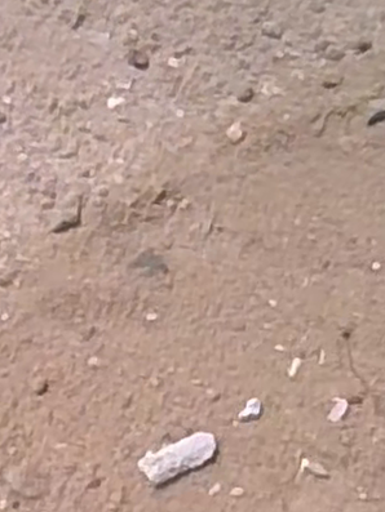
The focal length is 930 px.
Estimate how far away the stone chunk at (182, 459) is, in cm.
70.4
